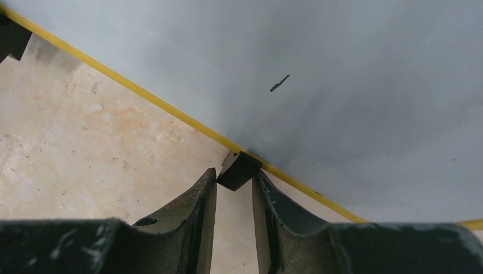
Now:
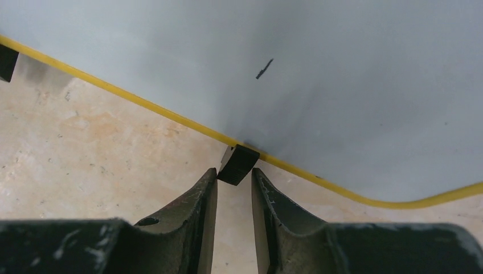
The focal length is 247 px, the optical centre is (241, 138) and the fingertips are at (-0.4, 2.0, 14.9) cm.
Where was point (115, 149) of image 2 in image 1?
[139, 144]
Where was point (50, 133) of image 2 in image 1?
[75, 126]
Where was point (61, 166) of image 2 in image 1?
[84, 159]
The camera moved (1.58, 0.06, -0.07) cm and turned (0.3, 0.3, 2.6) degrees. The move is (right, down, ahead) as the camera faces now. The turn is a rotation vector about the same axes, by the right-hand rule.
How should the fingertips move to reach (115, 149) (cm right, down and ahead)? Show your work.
Match in image 1: (139, 144)
Lens distortion: small
Without the rotation = (139, 144) rotated by (-0.3, -0.3, -2.6) degrees = (138, 150)
Disparity in x = 138 - 115 = 23 px
Pixels from centre = 138 - 241 = -103 px
Depth = (focal length × move right - pixels from centre × move ahead) / disparity = (247 × 1.58 - (-103) × (-0.07)) / 23 = (390.26 - 7.21) / 23 = 383.05 / 23 = 16.7 cm
Right of the camera = (x - centre x) × depth / focal length = (115 - 241) × 16.7 / 247 = -8.5 cm
Down from the camera = (y - centre y) × depth / focal length = (149 - 138) × 16.7 / 247 = 0.7 cm
From the fingertips = (right, down, depth) - fingertips = (-8.5, 0.7, 16.7) - (-0.4, 2.0, 14.9) = (-8.1, -1.3, 1.8) cm
Between the fingers? no
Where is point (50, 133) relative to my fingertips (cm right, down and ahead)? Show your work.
Match in image 1: (75, 126)
Lens distortion: small
Without the rotation = (75, 126) rotated by (-0.3, -0.3, -2.6) degrees = (73, 135)
Disparity in x = 73 - 50 = 23 px
Pixels from centre = 73 - 241 = -168 px
Depth = (focal length × move right - pixels from centre × move ahead) / disparity = (247 × 1.58 - (-168) × (-0.07)) / 23 = (390.26 - 11.76) / 23 = 378.5 / 23 = 16.5 cm
Right of the camera ≈ -13.0 cm
Down from the camera ≈ -0.3 cm
From the fingertips = (right, down, depth) - fingertips = (-13.0, -0.3, 16.5) - (-0.4, 2.0, 14.9) = (-12.6, -2.3, 1.6) cm
Between the fingers? no
